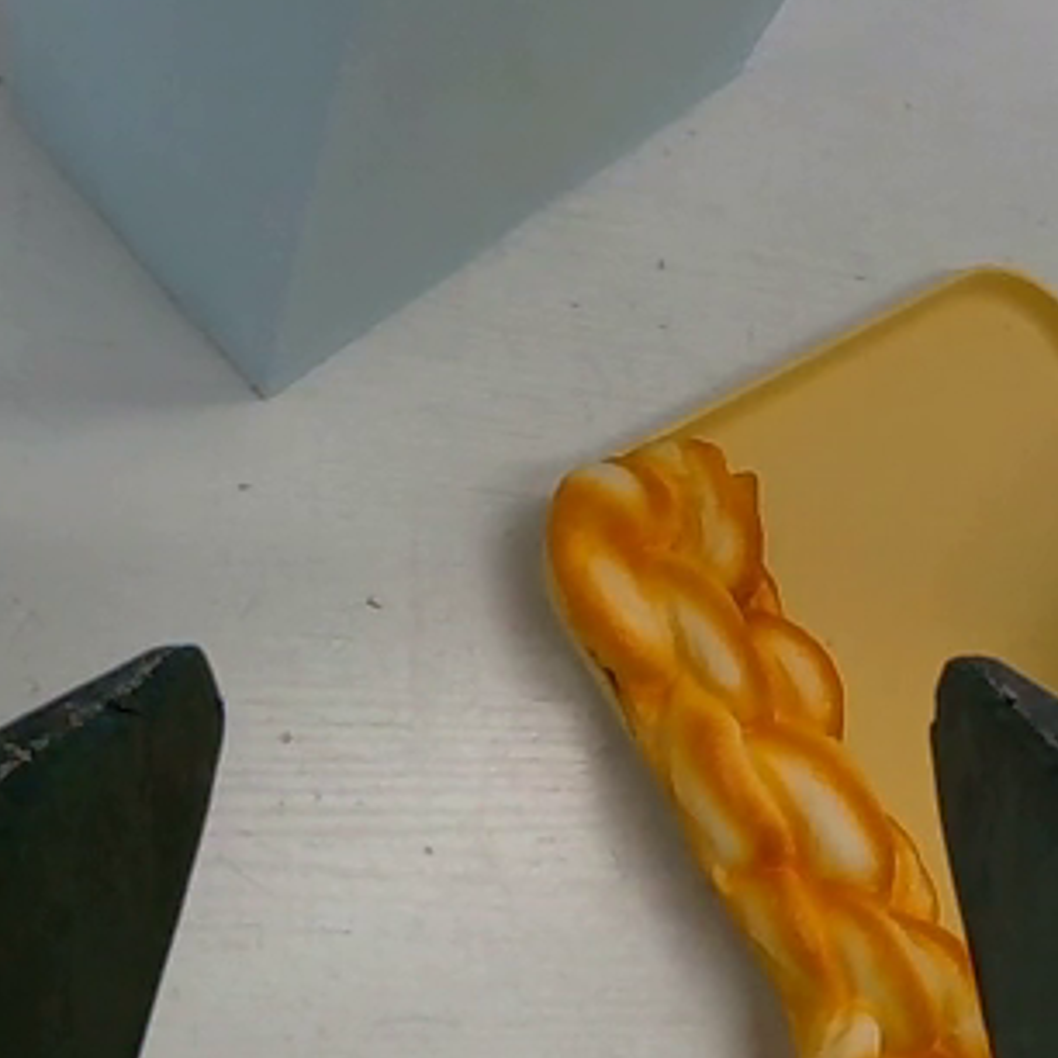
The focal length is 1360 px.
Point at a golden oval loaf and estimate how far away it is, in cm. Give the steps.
Position in the image: (724, 689)
Edge pixels: (716, 887), (883, 812)
Apparent span = √((883 − 716)² + (887 − 812)²) = 183 px
Actual span ≈ 4.9 cm
Depth = focal length × actual span / apparent span = 1360 × 4.9 / 183 = 36.4 cm
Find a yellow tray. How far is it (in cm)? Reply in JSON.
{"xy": [969, 492], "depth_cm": 44.6}
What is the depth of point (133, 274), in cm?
37.8
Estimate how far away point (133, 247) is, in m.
0.377
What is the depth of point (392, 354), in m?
0.396
